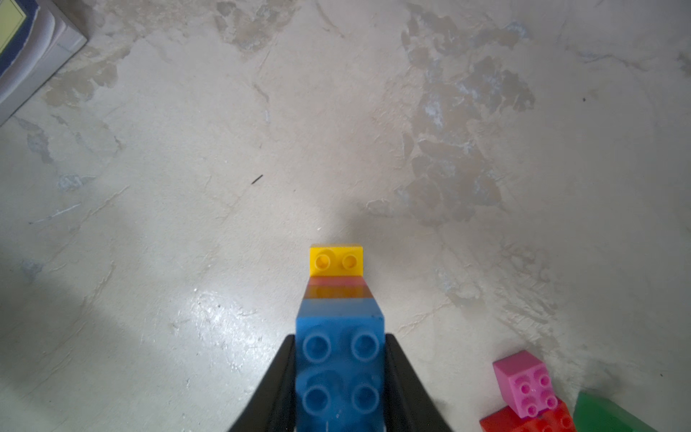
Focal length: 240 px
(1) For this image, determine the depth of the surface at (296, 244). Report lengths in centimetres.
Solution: approx. 20.2 cm
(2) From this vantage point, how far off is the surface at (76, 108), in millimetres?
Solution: approx. 194 mm
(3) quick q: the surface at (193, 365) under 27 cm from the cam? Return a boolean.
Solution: true
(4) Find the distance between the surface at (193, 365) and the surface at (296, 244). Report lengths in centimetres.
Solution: approx. 12.3 cm
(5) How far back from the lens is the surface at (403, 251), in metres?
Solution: approx. 0.207 m
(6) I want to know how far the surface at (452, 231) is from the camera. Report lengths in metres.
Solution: approx. 0.209 m
